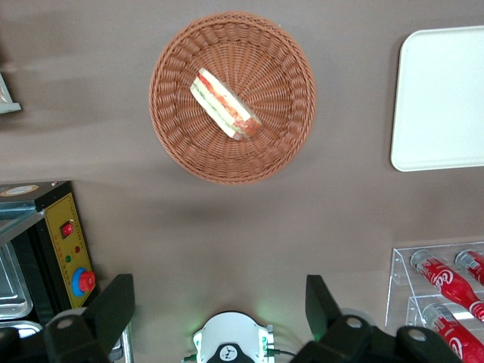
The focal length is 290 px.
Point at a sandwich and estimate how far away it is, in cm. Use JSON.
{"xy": [226, 104], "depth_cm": 47.1}
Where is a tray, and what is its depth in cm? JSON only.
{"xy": [442, 99], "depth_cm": 57.7}
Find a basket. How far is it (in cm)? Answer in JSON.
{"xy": [280, 144], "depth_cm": 56.9}
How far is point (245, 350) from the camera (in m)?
0.63
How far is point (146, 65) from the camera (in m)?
0.54
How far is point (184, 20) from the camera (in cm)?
52.2
